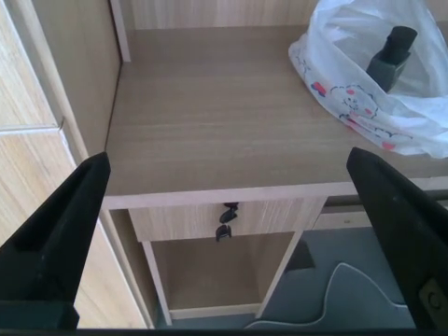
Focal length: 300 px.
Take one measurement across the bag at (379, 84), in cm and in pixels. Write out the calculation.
True size ≈ 21.0 cm
Opposite edges: (335, 115), (444, 41)
Size in pixels = sqrt((444 - 335)^2 + (115 - 41)^2) = 132 px
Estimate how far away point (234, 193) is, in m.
0.412
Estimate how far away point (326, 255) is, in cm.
111.3
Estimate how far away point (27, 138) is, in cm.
32.1
